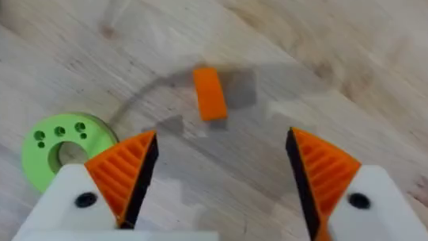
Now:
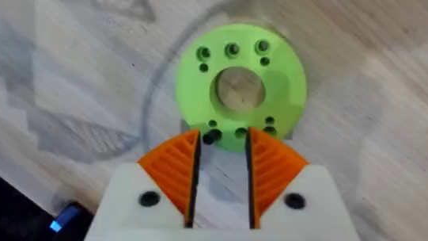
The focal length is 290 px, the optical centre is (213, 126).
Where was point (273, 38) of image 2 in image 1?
[86, 121]
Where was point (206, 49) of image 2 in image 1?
[42, 132]
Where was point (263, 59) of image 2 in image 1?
[82, 135]
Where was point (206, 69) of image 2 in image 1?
[43, 145]
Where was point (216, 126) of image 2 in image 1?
hidden
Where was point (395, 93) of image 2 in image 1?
[176, 146]
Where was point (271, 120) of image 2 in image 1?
hidden
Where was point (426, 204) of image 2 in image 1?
[218, 216]
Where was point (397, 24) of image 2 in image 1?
[165, 105]
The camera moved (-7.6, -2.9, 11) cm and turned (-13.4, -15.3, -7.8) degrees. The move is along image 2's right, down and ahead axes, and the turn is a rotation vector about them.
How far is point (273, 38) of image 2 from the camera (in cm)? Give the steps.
In image 1: (86, 121)
Lens distortion: small
With the camera's turn undone = (86, 121) rotated by (13.4, 15.3, 7.8) degrees = (174, 43)
Disparity in x = 174 - 273 = -99 px
Pixels from centre = 174 - 213 = -39 px
Depth = (focal length * move right - pixels from centre * move ahead) / disparity = (290 * (-7.6) - (-39) * 11) / (-99) = (-2204 - (-429)) / (-99) = -1775 / (-99) = 17.9 cm
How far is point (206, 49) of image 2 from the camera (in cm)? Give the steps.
In image 1: (42, 132)
Lens distortion: small
With the camera's turn undone = (42, 132) rotated by (13.4, 15.3, 7.8) degrees = (136, 49)
Disparity in x = 136 - 206 = -70 px
Pixels from centre = 136 - 213 = -77 px
Depth = (focal length * move right - pixels from centre * move ahead) / disparity = (290 * (-7.6) - (-77) * 11) / (-70) = (-2204 - (-847)) / (-70) = -1357 / (-70) = 19.4 cm
